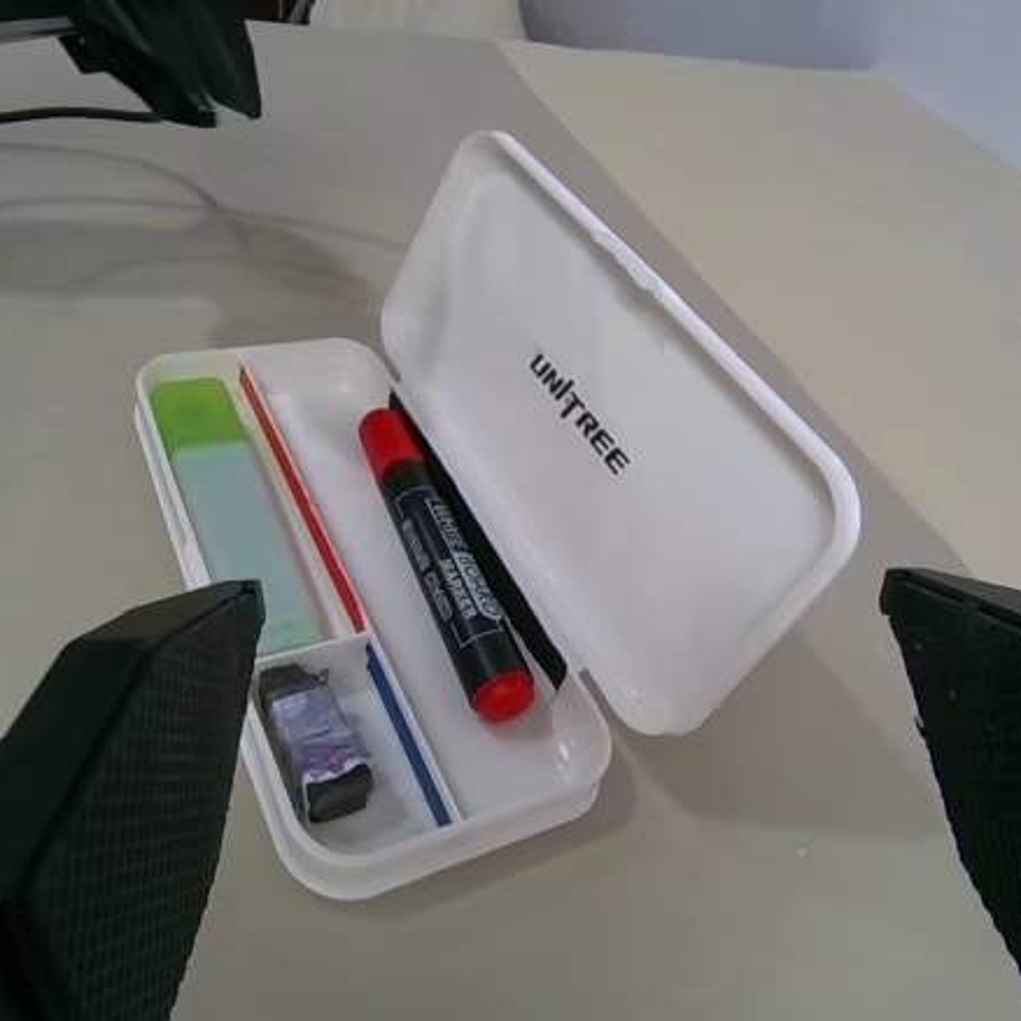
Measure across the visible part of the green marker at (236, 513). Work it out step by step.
Actual size ≈ 2.5 cm
Edge pixels: (195, 528), (272, 500)
Size in the image = √((272 - 195)² + (528 - 500)²) = 82 px
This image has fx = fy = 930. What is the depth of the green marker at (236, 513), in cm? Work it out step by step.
Distance from the camera = focal length · actual size / size in the image = 930 · 2.5 / 82 = 28.4 cm
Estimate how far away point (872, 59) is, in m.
0.90
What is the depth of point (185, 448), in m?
0.30
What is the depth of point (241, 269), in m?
0.41
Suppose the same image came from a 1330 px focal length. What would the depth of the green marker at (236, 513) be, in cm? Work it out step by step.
Distance from the camera = focal length · actual size / size in the image = 1330 · 2.5 / 82 = 40.5 cm
